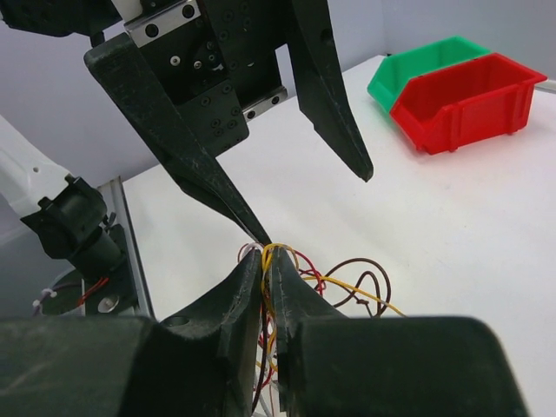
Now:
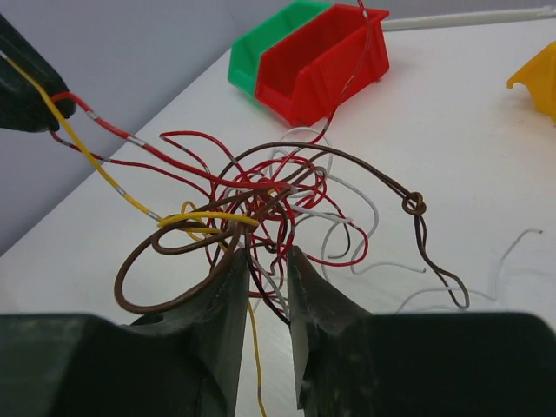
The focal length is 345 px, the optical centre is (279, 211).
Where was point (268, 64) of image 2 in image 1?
[412, 89]
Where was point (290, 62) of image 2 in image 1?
[432, 93]
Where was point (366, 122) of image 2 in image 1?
[485, 169]
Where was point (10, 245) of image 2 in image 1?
[148, 166]
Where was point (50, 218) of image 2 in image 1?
hidden
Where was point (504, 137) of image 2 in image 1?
out of view
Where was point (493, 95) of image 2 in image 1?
out of view
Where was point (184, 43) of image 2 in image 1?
[336, 42]
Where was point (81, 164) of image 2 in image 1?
hidden
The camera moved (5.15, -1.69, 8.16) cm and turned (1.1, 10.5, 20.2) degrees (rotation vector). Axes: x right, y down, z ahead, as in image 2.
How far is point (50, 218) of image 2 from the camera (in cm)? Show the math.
In image 1: hidden, so can't triangulate
Estimated depth ≈ 61.3 cm
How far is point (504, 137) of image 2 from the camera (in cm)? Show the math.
In image 1: out of view, so can't triangulate
Estimated depth ≈ 32.7 cm
